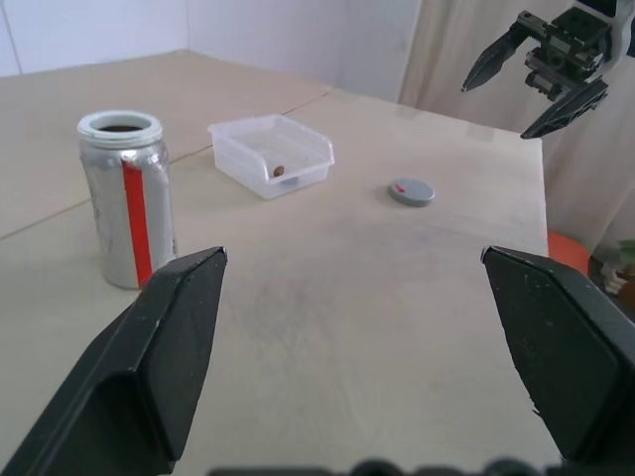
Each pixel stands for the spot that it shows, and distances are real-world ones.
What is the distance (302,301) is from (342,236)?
0.320 ft

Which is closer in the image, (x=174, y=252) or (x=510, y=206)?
(x=174, y=252)

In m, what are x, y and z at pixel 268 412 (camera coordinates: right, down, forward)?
(-0.027, 0.093, 0.210)

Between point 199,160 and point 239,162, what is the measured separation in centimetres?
7.4

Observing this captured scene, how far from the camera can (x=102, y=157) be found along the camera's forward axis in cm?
22.4

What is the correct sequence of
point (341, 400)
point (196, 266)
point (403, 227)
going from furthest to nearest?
point (403, 227)
point (341, 400)
point (196, 266)

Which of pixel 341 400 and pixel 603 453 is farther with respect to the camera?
pixel 341 400

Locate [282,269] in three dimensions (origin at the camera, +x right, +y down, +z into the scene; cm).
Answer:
(-2.9, 2.4, 31.4)

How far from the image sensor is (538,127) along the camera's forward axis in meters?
0.324

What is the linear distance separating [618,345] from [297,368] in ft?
0.638

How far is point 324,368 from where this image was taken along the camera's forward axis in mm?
237

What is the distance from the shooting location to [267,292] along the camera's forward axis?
0.289 meters

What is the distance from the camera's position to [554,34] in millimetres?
301

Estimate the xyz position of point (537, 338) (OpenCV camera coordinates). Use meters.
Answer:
(0.044, 0.020, 0.079)

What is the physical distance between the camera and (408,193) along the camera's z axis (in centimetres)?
42.3

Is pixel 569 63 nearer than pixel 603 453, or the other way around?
pixel 603 453

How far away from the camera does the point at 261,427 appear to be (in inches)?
7.95

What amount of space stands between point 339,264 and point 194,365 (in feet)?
0.833

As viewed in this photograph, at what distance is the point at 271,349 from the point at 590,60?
31.7cm

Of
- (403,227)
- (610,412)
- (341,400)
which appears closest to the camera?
(610,412)

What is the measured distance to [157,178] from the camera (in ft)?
0.788

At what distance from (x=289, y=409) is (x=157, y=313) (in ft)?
0.551

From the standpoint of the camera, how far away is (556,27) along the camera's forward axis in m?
0.300
